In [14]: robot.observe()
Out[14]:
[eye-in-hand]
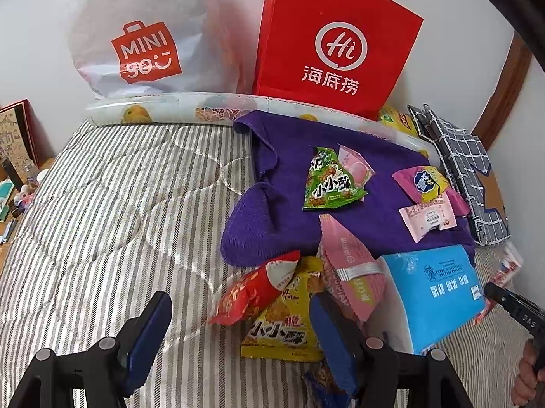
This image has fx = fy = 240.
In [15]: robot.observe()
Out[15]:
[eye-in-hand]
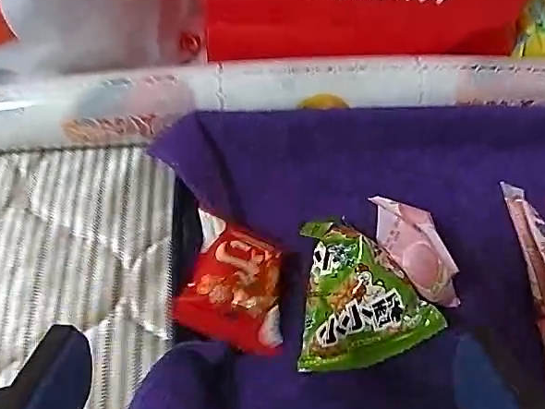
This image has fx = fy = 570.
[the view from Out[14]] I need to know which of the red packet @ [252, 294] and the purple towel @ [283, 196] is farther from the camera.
purple towel

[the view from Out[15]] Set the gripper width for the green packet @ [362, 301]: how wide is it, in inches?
2.4

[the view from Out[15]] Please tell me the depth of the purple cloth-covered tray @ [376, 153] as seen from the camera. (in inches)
13.7

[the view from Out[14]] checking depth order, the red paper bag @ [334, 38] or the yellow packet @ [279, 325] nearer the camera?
yellow packet

